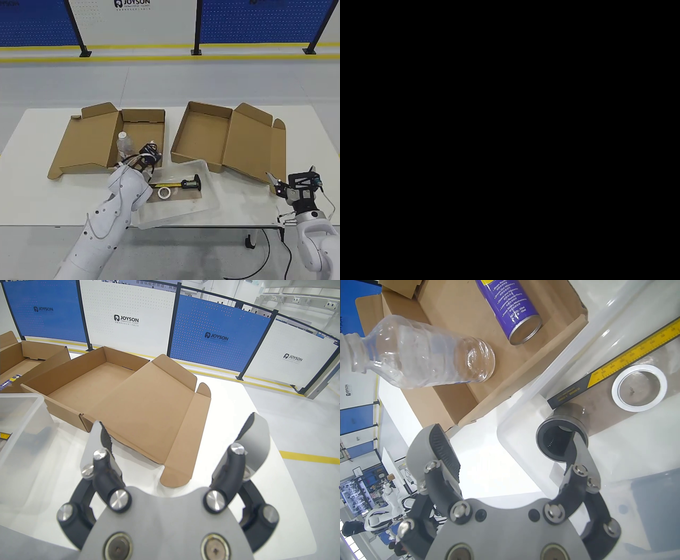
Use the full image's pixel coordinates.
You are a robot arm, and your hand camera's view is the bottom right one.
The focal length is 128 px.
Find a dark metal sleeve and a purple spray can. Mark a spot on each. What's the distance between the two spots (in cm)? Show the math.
Dark metal sleeve: at (566, 412), depth ≈ 13.5 cm
Purple spray can: at (512, 309), depth ≈ 13.0 cm
Offset across the image ≈ 12.5 cm
Depth offset = 13.5 − 13.0 = 0.5 cm
Distance = √(offset across the image² + depth offset²) = √(12.5² + 0.5²) = 12.5 cm
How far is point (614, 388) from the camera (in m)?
0.135
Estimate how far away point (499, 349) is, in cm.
19.8
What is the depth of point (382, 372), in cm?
10.4
